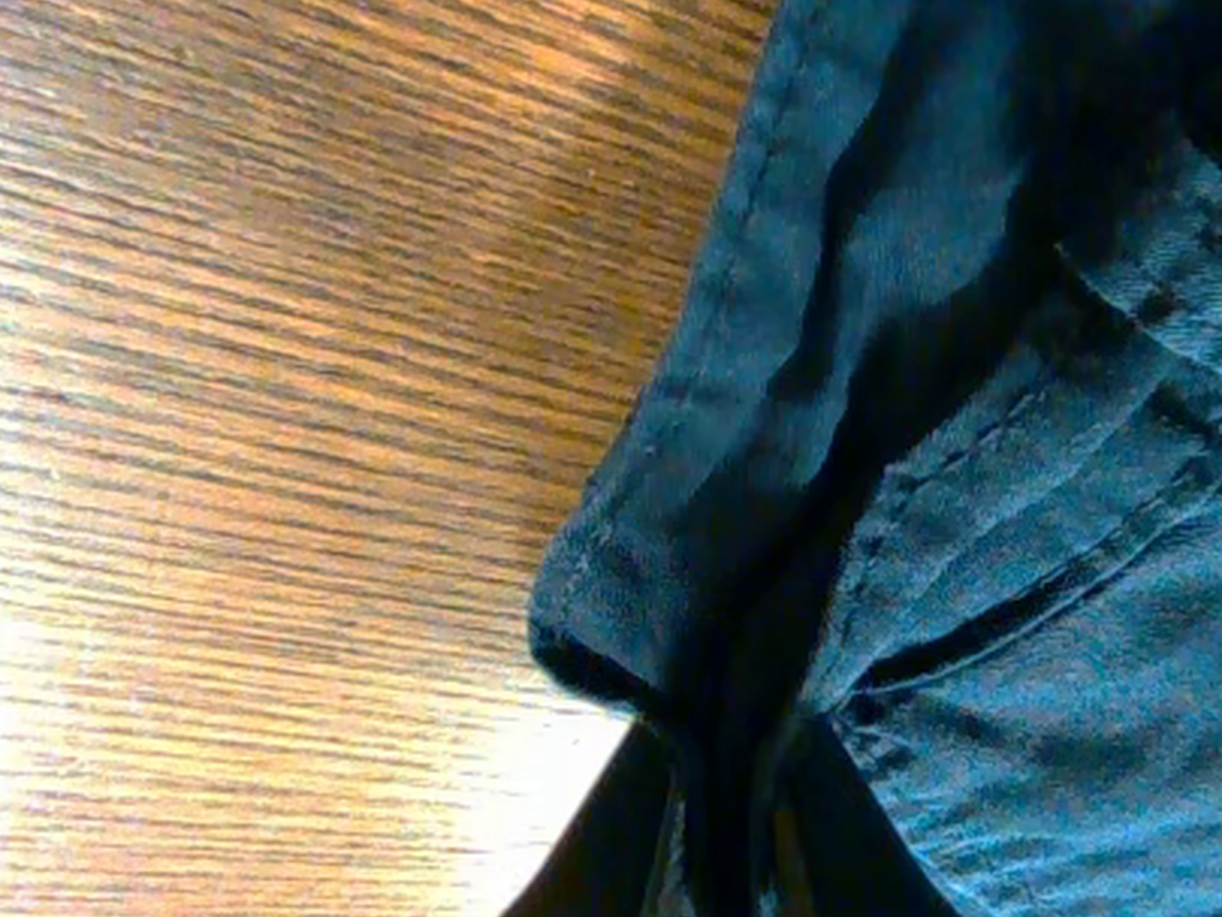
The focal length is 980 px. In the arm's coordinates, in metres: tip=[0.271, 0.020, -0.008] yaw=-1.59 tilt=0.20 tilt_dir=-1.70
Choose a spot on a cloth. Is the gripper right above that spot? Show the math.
Cloth: at (1120, 571)
Spot straight below the gripper: (728, 738)
Offset right in the picture ≈ 0.038 m
Offset up in the picture ≈ 0.016 m
Picture right, in the arm's axes = (cos(yaw), sin(yaw)) = (cos(-1.59), sin(-1.59)) = (-0.019, -1.000)
Picture up, in the arm's axes = (-sin(yaw), cos(yaw)) = (1.000, -0.019)
Move = offset right * picture right + offset up * picture up = 0.038 * (-0.019, -1.000) + 0.016 * (1.000, -0.019) = (0.015, -0.038) m
Target = tip + move = (0.271, 0.020) + (0.015, -0.038) = (0.286, -0.018) m
Distance to move = sqrt(0.015^2 + (-0.038)^2) = 0.041 m
Lined up (within 0.02 m)? 0.041 >= 0.02, so no
